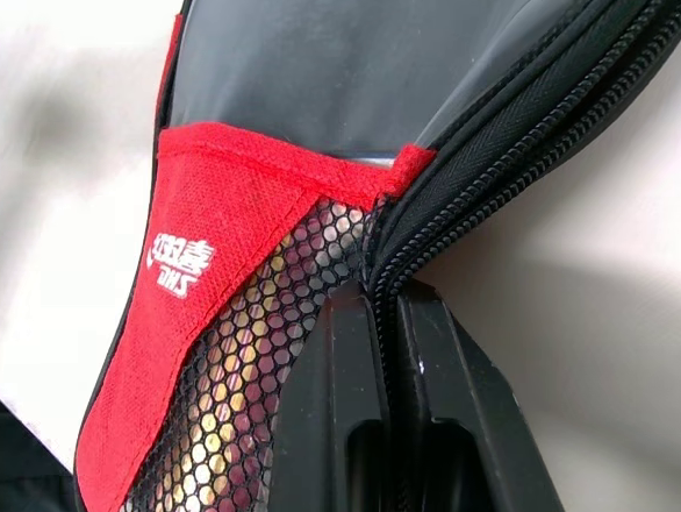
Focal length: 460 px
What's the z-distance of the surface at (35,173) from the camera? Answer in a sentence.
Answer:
The surface at (35,173) is at a depth of 26.5 centimeters.
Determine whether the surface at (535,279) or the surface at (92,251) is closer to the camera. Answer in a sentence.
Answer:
Looking at the surface at (535,279) and the surface at (92,251), what sits nearer the lens is the surface at (535,279).
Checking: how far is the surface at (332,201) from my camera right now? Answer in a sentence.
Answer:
From the lens, the surface at (332,201) is about 10.4 centimeters away.
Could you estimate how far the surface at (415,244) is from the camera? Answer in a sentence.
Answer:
The surface at (415,244) is at a depth of 8.2 centimeters.
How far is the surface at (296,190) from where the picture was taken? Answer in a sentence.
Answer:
The estimated depth of the surface at (296,190) from the camera is 10.9 centimeters.
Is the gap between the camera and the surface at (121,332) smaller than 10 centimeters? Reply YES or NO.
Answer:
NO.
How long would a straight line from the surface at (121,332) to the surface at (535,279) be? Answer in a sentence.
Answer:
Between the surface at (121,332) and the surface at (535,279), the distance is 14.5 centimeters.
